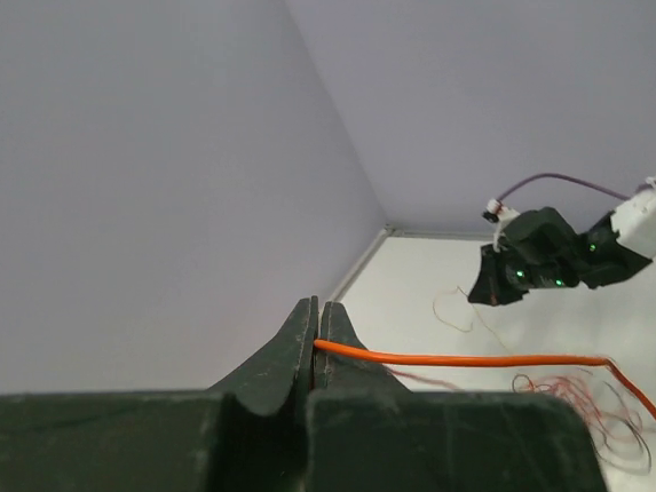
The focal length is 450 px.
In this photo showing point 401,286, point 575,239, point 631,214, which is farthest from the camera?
point 401,286

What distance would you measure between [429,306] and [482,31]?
55.3 centimetres

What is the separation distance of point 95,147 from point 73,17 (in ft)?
0.613

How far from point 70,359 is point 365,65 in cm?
82.5

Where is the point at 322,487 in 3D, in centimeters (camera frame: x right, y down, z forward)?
(0.0, 1.6, 2.9)

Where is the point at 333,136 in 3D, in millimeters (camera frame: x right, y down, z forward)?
(15, -274, 1135)

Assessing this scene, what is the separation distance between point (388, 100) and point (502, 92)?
0.264 meters

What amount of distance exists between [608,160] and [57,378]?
1047 millimetres

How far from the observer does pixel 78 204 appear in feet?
2.318

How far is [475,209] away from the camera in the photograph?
1.113 metres

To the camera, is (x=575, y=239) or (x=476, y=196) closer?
(x=575, y=239)

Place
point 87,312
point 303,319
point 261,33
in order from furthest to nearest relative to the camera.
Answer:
point 261,33
point 87,312
point 303,319

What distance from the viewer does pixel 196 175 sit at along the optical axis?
859mm

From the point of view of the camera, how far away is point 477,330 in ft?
2.858

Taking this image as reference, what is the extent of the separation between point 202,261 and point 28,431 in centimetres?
88.2

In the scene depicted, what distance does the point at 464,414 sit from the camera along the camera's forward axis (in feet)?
0.105

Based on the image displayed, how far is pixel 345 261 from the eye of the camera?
1.205 meters

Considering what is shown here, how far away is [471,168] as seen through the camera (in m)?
1.042

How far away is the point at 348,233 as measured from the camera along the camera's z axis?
120.8 centimetres

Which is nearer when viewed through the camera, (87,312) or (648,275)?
(87,312)

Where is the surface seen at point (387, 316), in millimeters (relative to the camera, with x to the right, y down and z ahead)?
(135, 160, 1012)

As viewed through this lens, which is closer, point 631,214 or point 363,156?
point 631,214

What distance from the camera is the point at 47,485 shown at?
0.030m
